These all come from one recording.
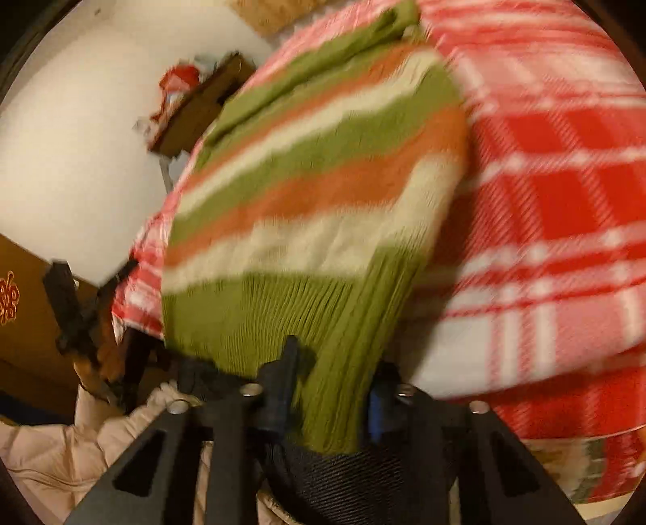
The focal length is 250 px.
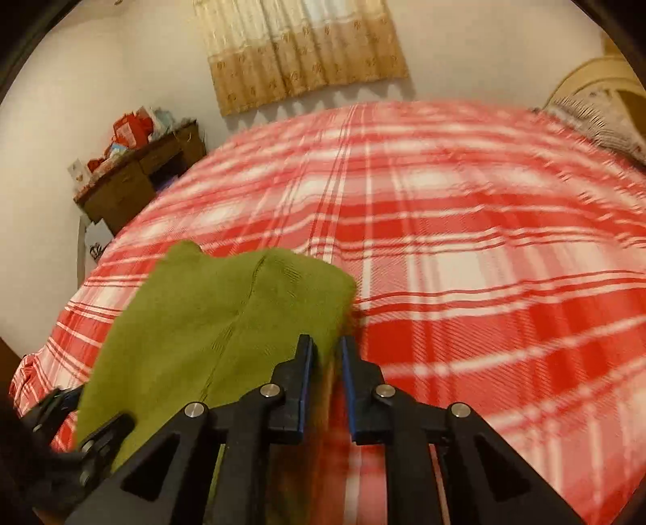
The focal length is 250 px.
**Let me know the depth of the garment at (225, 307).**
158mm

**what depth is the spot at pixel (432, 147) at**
364mm

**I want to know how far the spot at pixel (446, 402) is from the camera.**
114mm

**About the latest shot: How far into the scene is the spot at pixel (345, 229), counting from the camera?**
241mm

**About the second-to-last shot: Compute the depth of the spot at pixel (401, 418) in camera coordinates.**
74mm

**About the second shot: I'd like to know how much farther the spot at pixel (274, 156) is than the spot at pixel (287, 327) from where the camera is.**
375mm

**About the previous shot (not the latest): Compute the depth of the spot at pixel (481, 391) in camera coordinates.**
88mm

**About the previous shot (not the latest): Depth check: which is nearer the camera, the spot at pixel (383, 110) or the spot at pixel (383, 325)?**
The spot at pixel (383, 325)

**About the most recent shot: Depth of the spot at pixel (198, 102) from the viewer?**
1559mm

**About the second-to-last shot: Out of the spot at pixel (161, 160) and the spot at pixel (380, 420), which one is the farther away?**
The spot at pixel (161, 160)

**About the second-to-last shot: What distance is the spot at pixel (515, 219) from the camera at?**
90mm

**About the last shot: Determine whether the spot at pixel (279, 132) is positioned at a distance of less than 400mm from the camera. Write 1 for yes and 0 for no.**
0

